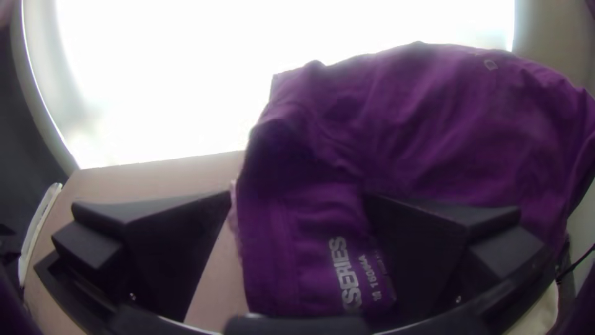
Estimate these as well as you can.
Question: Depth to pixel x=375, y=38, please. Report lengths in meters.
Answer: approximately 0.362 meters

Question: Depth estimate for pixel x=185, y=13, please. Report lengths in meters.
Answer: approximately 0.337 meters

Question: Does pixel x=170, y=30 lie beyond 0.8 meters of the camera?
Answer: no

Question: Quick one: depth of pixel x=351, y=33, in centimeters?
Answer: approximately 36.1 centimeters

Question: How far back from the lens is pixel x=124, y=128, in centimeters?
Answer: approximately 53.8 centimeters

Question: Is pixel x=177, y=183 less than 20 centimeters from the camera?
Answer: no

